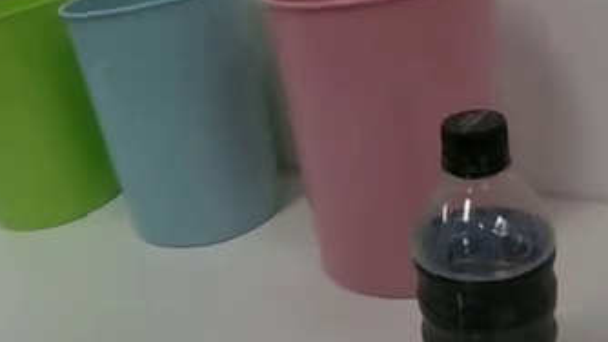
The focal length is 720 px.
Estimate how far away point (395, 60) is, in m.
0.45
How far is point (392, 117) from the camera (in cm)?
46.6
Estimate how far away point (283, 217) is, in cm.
68.1
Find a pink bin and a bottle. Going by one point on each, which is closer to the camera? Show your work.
Pink bin: at (390, 111), depth ≈ 46.3 cm
Bottle: at (486, 319), depth ≈ 33.3 cm
Depths: 33.3 < 46.3
Answer: bottle
